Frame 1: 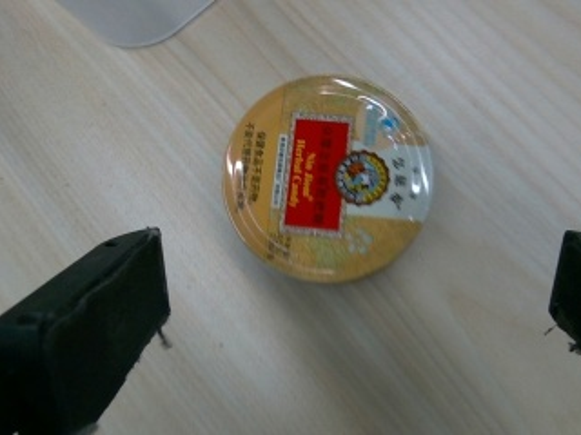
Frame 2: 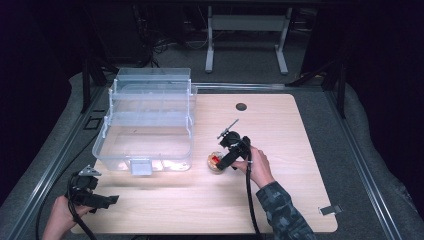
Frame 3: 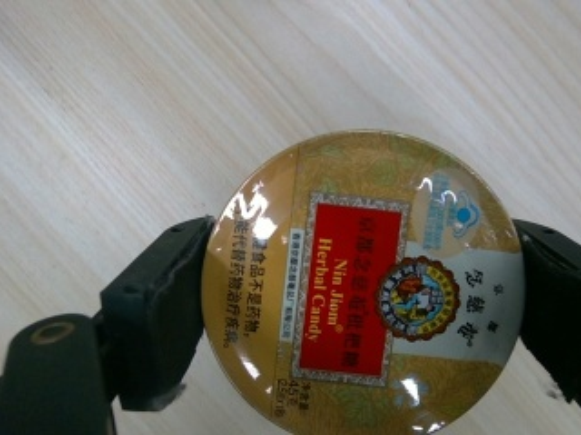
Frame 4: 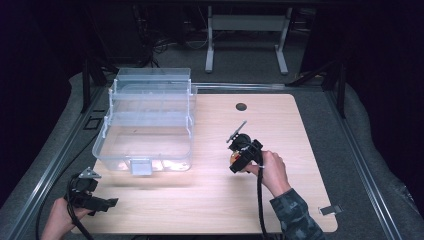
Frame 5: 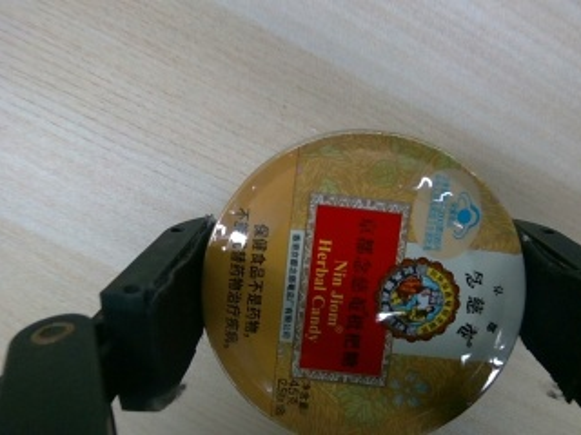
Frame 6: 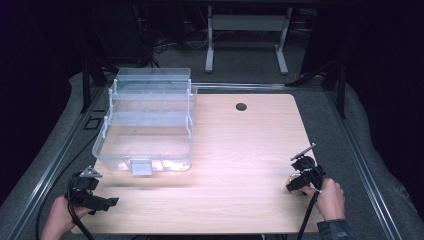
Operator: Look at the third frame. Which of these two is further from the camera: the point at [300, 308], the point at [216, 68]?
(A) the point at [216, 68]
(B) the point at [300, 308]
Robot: (A)
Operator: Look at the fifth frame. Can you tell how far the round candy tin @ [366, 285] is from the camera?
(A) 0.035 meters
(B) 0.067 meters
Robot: (B)
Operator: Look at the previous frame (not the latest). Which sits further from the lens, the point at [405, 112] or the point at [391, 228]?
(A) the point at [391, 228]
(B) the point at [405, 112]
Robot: (B)
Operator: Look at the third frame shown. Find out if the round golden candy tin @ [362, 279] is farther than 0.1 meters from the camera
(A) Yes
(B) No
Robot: (B)
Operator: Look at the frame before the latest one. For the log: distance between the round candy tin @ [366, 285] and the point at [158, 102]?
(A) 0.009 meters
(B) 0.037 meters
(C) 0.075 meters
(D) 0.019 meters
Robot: (C)
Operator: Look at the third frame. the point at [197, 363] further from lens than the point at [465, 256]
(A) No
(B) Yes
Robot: (B)
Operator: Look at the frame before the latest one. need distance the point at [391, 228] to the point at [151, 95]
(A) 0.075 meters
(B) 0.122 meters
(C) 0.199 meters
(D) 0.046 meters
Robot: (A)
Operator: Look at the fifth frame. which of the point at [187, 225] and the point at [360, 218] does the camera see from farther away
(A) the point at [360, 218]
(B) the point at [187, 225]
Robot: (B)
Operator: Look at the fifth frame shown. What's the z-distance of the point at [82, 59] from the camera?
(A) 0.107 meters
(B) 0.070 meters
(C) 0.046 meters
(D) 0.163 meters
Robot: (A)
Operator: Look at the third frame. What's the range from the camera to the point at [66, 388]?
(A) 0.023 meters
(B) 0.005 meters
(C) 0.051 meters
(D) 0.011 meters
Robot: (C)
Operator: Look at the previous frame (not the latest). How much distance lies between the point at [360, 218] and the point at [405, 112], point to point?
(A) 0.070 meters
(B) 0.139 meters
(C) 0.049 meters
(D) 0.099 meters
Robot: (C)
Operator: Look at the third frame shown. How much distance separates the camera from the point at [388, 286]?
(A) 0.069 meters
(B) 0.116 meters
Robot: (A)
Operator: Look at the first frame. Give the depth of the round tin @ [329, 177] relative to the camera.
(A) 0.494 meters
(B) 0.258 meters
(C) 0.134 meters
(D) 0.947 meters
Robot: (C)
